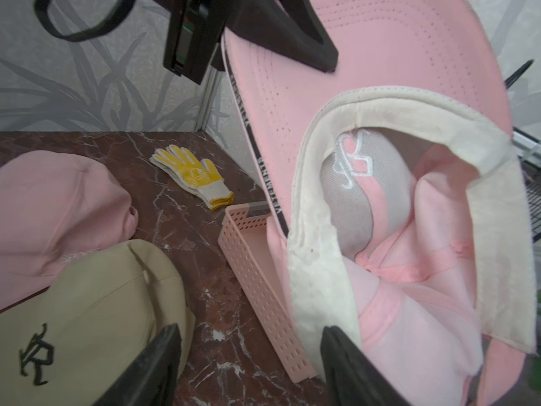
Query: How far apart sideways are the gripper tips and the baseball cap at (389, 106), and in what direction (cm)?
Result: right by 9.8
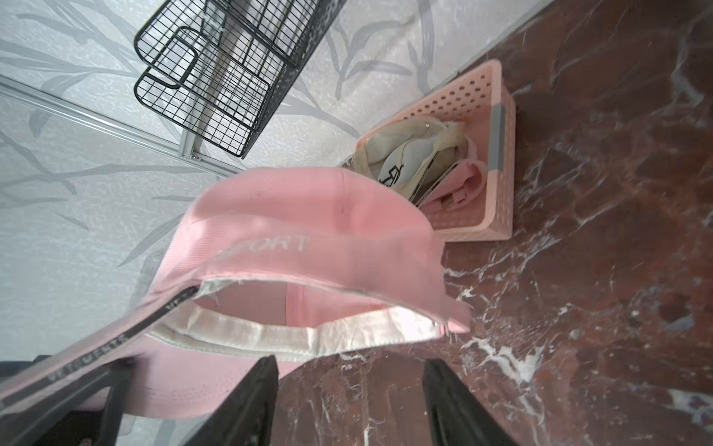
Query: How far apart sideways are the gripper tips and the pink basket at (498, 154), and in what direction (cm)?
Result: right by 16.7
